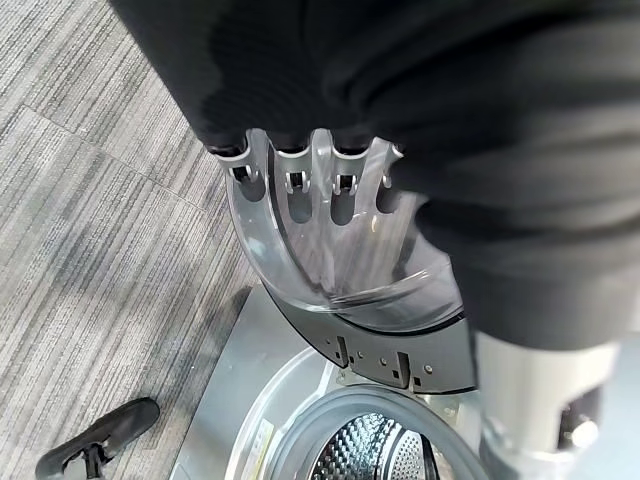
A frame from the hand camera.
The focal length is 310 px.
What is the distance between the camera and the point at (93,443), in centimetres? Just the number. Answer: 48.3
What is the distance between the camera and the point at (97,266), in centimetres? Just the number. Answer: 50.3
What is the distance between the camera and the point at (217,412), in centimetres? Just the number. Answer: 53.6
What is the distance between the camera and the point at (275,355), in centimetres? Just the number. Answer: 50.1
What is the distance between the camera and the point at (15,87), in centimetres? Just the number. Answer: 43.0
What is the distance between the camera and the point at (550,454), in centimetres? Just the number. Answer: 6.9
